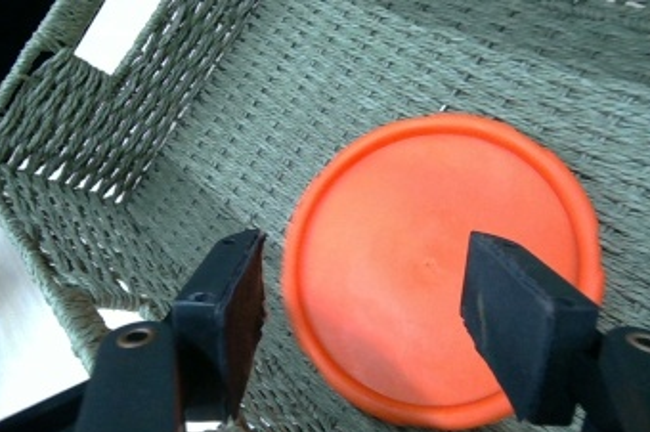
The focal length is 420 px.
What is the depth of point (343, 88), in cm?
27.2
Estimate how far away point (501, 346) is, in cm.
8.5
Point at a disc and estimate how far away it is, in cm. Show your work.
Location: (413, 237)
Edge pixels: (337, 391), (534, 143)
Apparent span = sqrt((534 - 337)**2 + (391 - 143)**2) = 317 px
True span ~ 14.5 cm
Depth = focal length * true span / apparent span = 420 * 14.5 / 317 = 19.2 cm
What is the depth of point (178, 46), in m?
0.296
